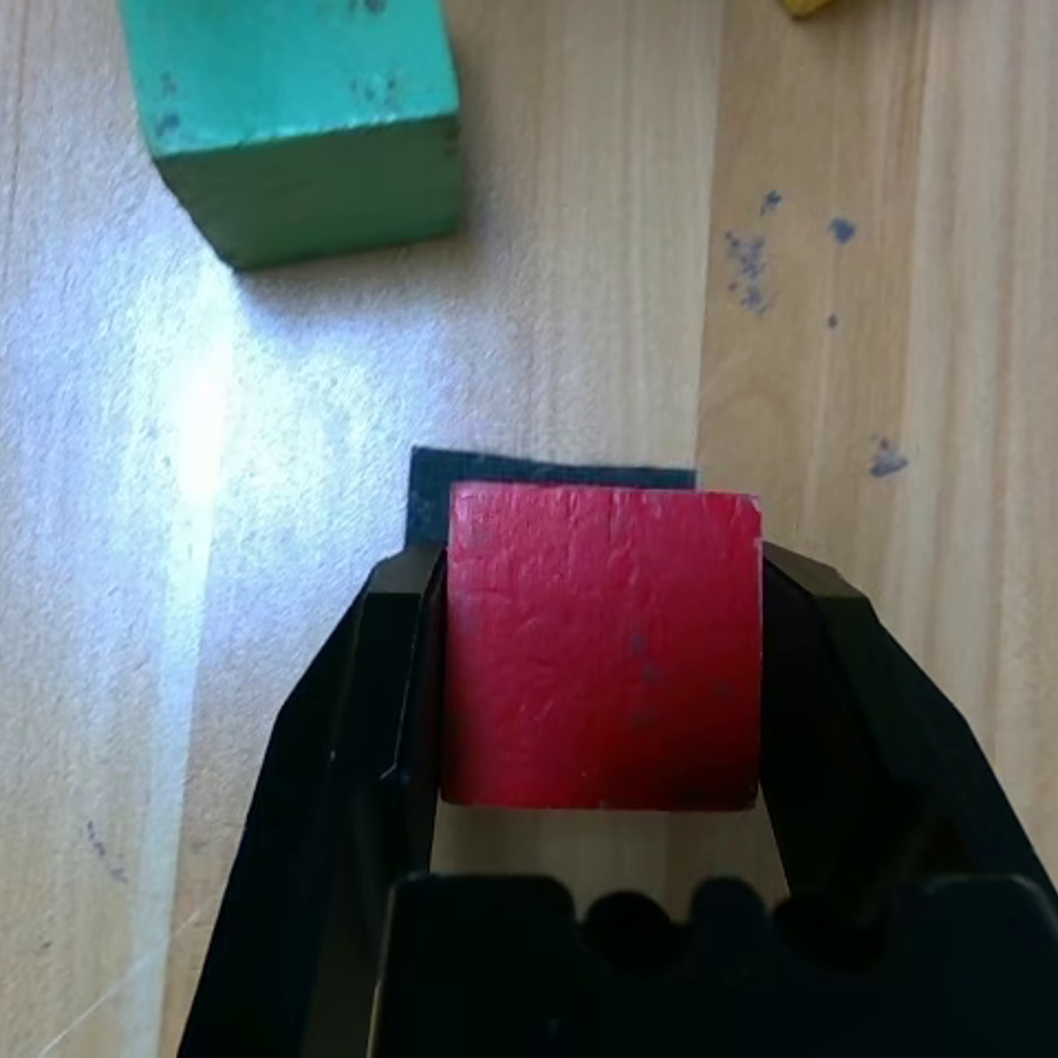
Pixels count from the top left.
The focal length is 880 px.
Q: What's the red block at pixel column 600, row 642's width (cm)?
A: approx. 3.8 cm
